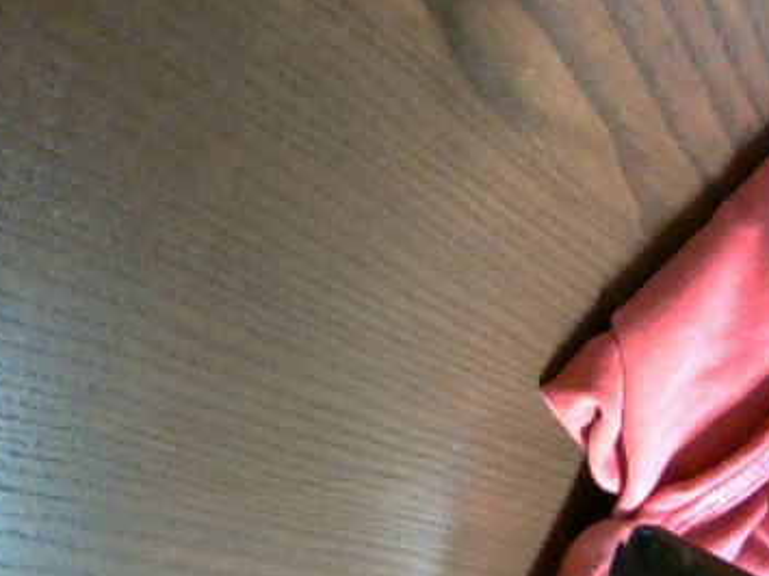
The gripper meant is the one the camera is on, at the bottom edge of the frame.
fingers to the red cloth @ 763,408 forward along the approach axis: 11.6 centimetres.
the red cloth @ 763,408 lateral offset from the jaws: 15.3 centimetres to the right.
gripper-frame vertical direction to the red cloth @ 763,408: Down.
